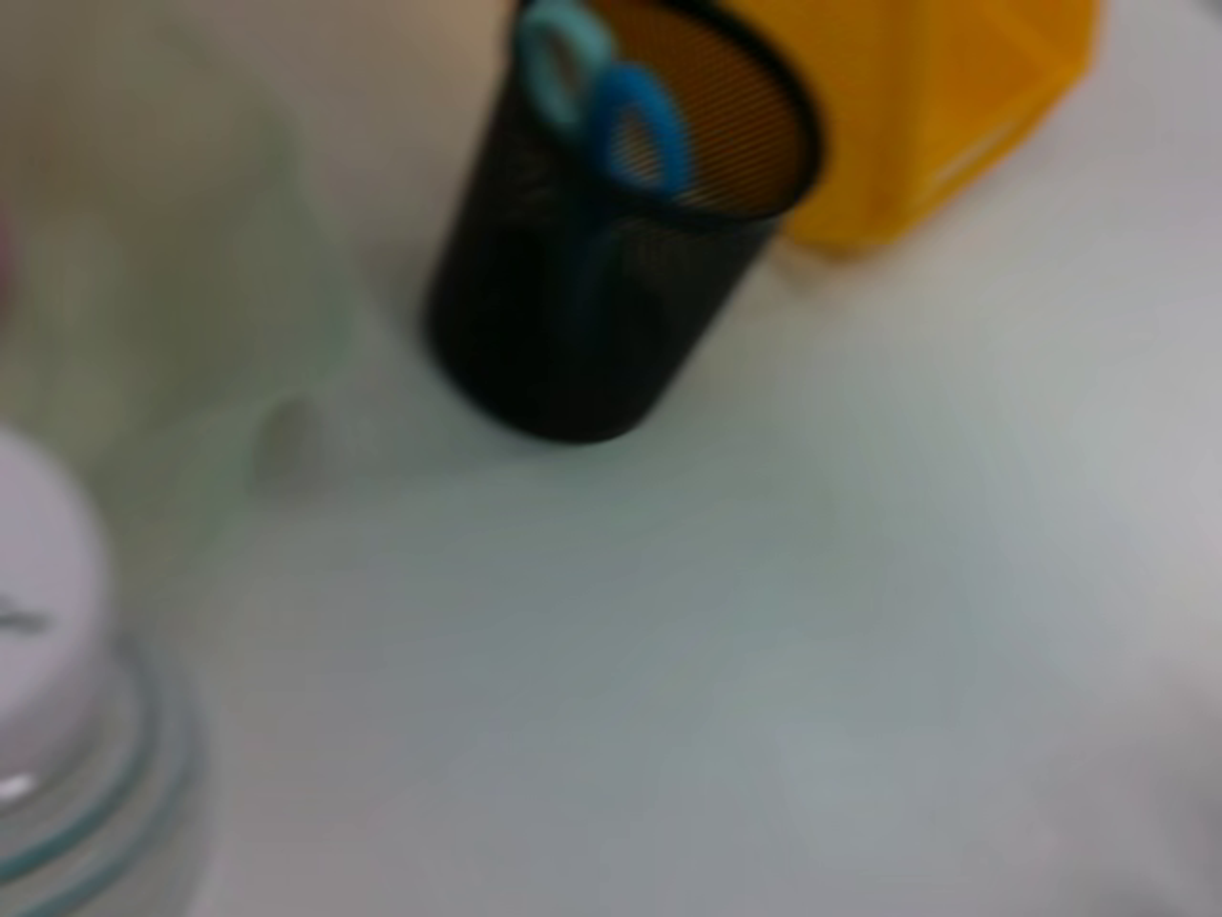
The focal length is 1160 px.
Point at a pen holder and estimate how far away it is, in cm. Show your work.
Position in the image: (583, 281)
Endpoints: (491, 128), (728, 297)
Size in the image = √((728 − 491)² + (297 − 128)²) = 291 px
Real size ≈ 7.2 cm
Distance = focal length × real size / size in the image = 1160 × 7.2 / 291 = 28.7 cm
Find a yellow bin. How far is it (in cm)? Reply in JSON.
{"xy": [881, 77], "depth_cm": 34.7}
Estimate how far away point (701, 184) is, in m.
0.319
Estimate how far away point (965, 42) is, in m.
0.448
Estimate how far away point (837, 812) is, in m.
0.318
